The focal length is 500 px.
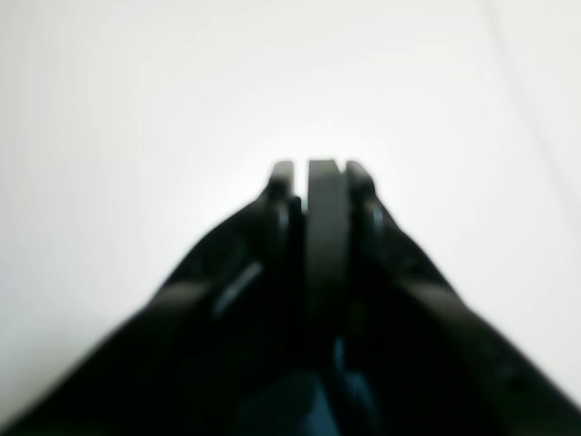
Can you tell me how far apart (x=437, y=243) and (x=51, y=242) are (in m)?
0.202

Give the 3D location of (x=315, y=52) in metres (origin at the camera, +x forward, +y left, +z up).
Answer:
(0.309, -0.016, 0.103)

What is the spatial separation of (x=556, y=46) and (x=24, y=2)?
1.216 ft

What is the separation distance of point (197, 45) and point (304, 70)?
64 mm

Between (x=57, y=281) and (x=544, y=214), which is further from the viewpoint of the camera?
(x=544, y=214)

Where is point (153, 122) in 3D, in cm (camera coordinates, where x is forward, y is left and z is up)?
(26.1, 7.1, 5.0)

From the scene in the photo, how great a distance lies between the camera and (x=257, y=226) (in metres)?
0.094

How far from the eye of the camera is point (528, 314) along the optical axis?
288mm

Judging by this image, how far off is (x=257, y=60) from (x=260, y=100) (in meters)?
0.027

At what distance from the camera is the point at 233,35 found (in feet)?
0.968

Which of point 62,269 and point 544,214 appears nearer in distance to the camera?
point 62,269

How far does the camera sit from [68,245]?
22.8cm

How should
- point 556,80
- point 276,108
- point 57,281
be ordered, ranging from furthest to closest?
point 556,80 > point 276,108 > point 57,281

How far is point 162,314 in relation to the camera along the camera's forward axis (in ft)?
0.240

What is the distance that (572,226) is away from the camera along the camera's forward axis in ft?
1.063

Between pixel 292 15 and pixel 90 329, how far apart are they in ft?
0.718

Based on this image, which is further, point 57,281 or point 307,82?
point 307,82

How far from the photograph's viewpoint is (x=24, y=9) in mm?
261

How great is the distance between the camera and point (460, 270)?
28.5cm

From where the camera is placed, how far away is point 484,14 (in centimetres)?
37.1

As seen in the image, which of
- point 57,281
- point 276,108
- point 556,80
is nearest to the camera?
point 57,281

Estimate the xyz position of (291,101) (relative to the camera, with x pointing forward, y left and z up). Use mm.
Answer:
(292, -1, 68)

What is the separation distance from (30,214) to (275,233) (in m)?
0.176
